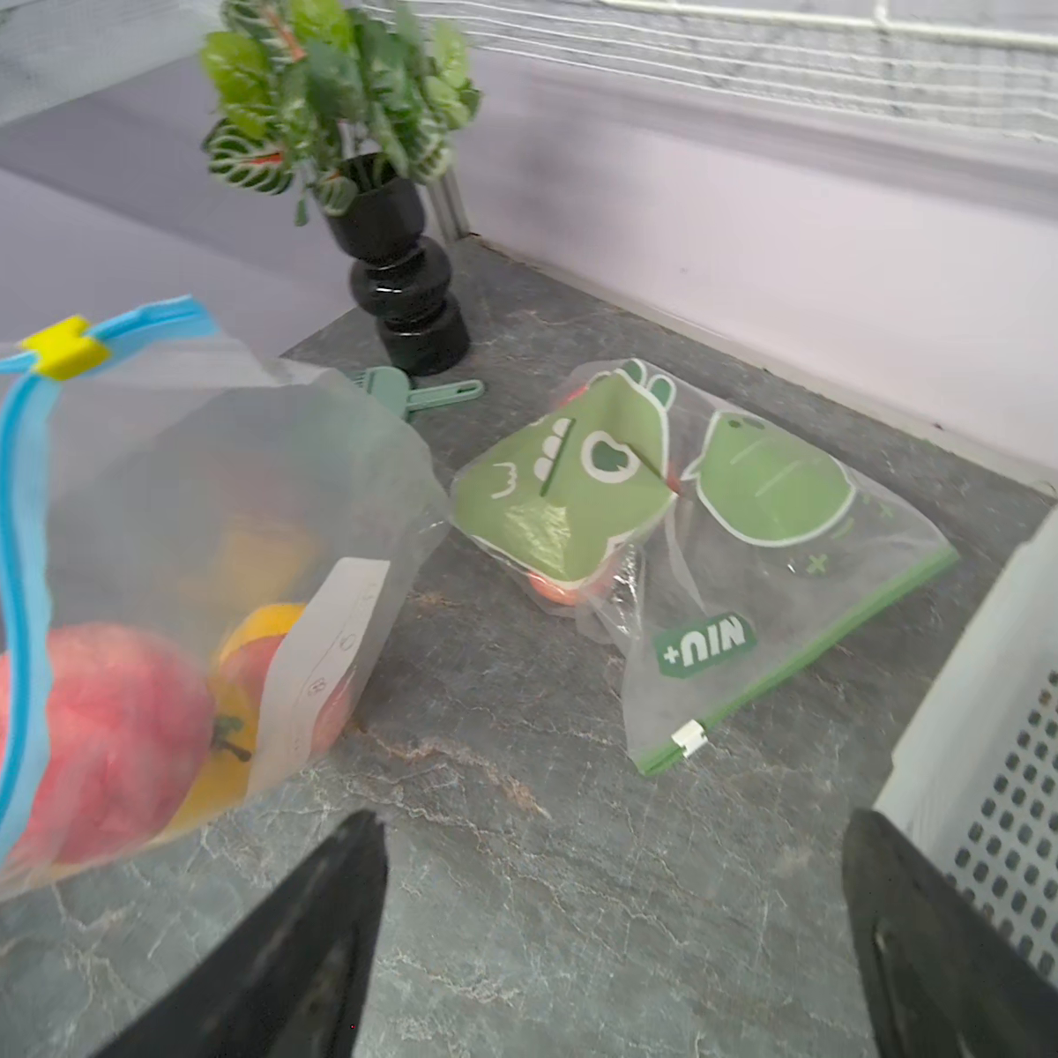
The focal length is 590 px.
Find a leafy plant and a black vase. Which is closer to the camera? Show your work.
Leafy plant: at (346, 93), depth ≈ 44.1 cm
Black vase: at (399, 273), depth ≈ 57.5 cm
Depths: 44.1 < 57.5
Closer to the camera: leafy plant
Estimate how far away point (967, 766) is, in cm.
31.1
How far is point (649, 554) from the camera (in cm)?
37.7
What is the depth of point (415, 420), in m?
0.610
